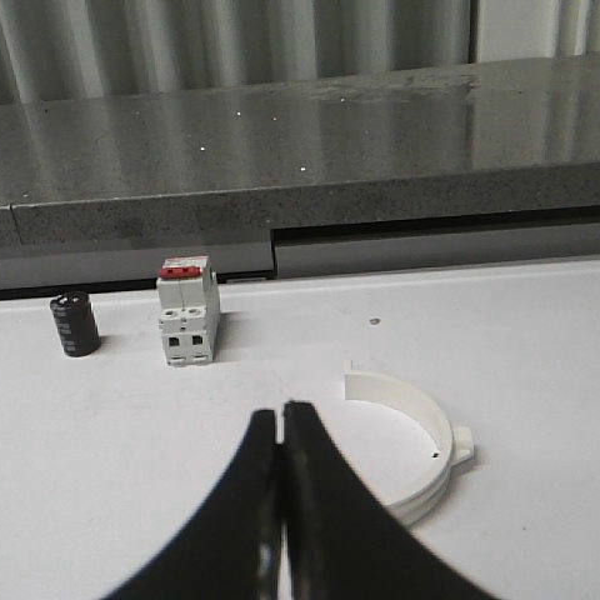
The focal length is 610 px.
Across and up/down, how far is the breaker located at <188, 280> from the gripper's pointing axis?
Shift 7.2 cm to the left and 8.8 cm down.
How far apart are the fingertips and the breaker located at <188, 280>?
Something like 35.4 cm.
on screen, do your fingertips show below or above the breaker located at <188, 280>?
The fingertips appear below the breaker located at <188, 280> in the picture.
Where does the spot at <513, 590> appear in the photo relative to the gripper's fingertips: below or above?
In the photo, the spot at <513, 590> is below the gripper's fingertips.
